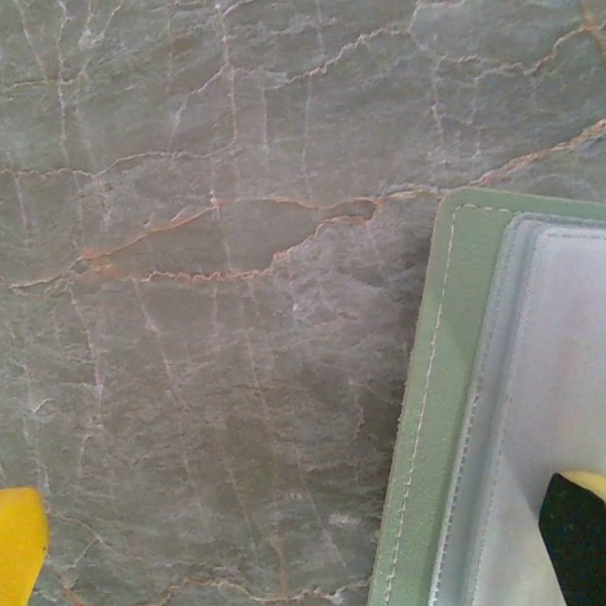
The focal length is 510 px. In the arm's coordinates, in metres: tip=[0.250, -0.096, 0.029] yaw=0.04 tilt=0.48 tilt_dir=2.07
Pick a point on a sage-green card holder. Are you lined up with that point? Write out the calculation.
Sage-green card holder: pixel (478, 452)
Where the gripper would land: (316, 462)
Gap right in the picture ≈ 0.034 m
Gap up in the picture ≈ 0.006 m
Picture right, in the arm's axes = (cos(yaw), sin(yaw)) = (cos(0.04), sin(0.04)) = (0.999, 0.040)
Picture up, in the arm's axes = (-sin(yaw), cos(yaw)) = (-0.040, 0.999)
Move = gap right * picture right + gap up * picture up = 0.034 * (0.999, 0.040) + 0.006 * (-0.040, 0.999) = (0.034, 0.007) m
Goal = tip + move = (0.250, -0.096) + (0.034, 0.007) = (0.284, -0.089) m
Distance to move = sqrt(0.034^2 + 0.007^2) = 0.035 m
Lined up (within 0.02 m)? 0.035 >= 0.02, so no
